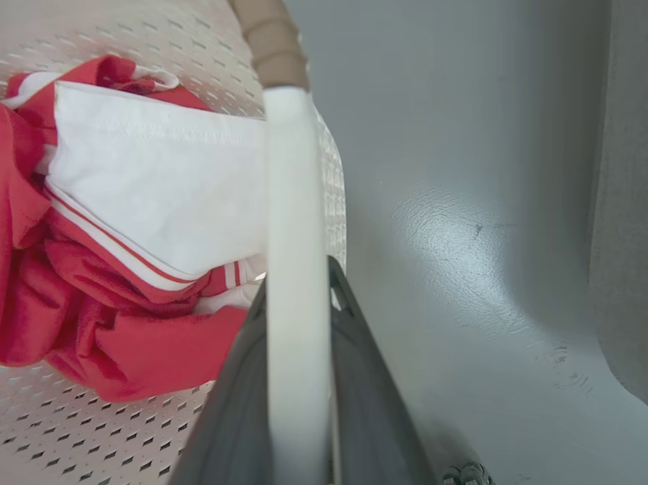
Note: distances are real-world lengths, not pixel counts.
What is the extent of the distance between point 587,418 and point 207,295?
1.212ft

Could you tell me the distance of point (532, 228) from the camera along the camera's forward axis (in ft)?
1.132

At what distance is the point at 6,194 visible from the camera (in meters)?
0.141

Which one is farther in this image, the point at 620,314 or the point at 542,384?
the point at 542,384

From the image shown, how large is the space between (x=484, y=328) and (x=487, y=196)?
0.130 m

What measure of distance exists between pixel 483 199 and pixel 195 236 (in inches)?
11.43

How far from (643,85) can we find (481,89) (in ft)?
0.485

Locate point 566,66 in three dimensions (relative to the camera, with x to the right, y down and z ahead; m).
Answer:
(0.224, -0.163, 0.334)

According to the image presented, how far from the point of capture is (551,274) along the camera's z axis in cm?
34.3

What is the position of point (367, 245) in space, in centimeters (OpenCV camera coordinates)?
(4.6, 0.4, 37.7)

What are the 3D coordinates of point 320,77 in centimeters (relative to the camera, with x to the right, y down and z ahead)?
(-0.4, -18.1, 37.9)

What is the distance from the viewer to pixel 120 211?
0.148 metres

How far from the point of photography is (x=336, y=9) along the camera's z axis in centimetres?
37.7

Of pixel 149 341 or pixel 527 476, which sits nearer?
pixel 149 341

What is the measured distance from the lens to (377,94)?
369 millimetres

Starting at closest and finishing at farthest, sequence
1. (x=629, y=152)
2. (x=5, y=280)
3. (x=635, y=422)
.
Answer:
(x=5, y=280)
(x=629, y=152)
(x=635, y=422)

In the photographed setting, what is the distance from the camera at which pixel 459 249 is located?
35.9cm

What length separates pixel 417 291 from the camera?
0.368 meters

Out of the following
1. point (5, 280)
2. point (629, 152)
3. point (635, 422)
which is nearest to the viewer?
point (5, 280)

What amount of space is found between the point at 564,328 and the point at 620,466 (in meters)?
0.137

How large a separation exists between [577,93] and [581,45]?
0.147 ft

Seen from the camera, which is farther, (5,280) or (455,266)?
(455,266)

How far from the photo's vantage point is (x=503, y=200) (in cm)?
34.9
